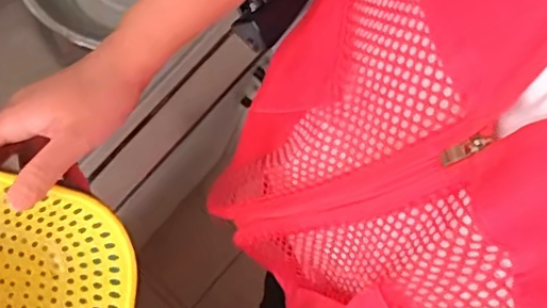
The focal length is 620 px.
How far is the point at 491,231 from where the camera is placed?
0.298m

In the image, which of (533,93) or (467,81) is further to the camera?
(467,81)

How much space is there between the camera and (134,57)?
0.393 meters

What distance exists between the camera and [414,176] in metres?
0.348

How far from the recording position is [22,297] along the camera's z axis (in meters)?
0.439

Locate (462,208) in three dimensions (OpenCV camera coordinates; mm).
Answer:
(86, 24, 308)

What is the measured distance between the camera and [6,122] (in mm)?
374

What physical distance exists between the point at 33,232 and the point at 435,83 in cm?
29.9

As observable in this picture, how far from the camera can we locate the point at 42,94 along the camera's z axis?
37.3 cm

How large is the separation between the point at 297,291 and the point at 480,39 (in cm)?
30.2

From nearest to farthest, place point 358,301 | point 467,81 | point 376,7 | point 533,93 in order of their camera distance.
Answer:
point 533,93, point 467,81, point 376,7, point 358,301

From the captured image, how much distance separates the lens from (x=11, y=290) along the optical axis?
0.435m

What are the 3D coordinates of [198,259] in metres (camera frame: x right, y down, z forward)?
(-0.170, 0.230, 1.385)

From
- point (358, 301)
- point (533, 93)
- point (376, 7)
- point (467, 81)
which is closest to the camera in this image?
point (533, 93)

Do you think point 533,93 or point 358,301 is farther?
point 358,301

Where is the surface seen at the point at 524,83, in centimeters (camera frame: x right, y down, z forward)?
(10.2, -3.0, 27.2)

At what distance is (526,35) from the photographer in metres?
0.264

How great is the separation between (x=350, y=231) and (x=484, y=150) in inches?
5.64

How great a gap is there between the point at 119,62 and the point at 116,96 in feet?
0.077

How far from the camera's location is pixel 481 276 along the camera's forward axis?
1.041 feet

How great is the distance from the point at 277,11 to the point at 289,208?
14.6cm

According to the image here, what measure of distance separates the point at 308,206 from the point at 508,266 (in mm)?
162

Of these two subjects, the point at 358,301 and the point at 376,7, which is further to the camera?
the point at 358,301
